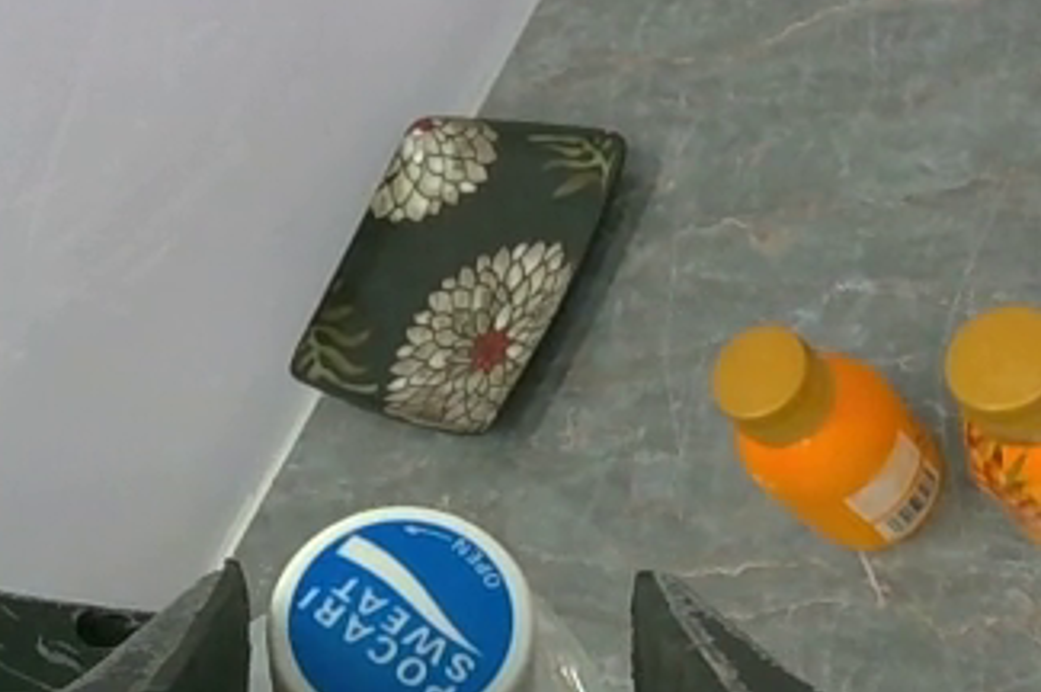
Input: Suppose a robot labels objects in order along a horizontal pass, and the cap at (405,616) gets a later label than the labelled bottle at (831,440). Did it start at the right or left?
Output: Right.
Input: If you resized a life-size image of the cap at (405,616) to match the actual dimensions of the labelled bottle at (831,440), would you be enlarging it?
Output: Yes.
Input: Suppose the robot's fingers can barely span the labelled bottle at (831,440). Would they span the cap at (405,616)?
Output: Yes.
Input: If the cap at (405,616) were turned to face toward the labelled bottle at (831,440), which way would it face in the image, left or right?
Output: Right.
